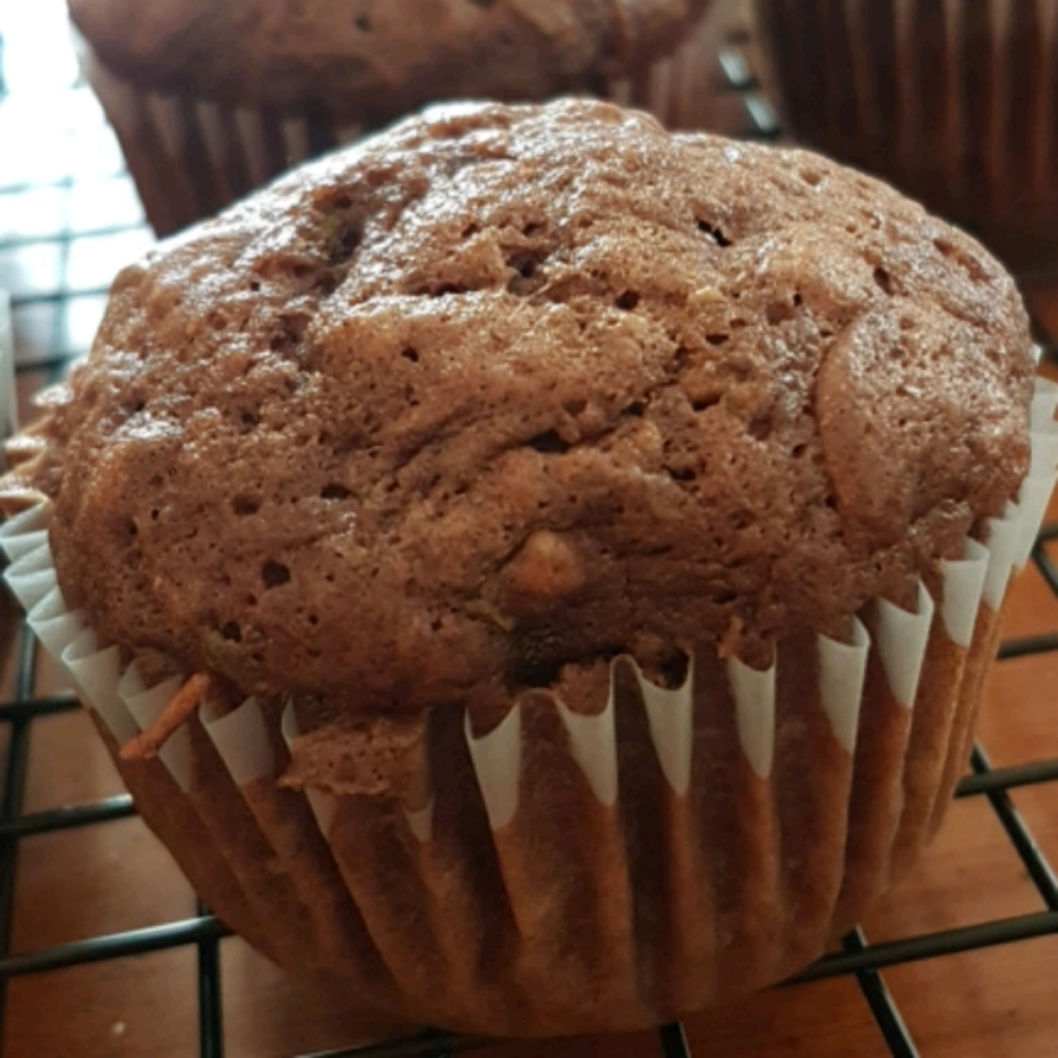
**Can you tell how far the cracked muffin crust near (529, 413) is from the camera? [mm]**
approx. 141 millimetres

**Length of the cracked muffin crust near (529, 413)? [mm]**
approx. 70 millimetres

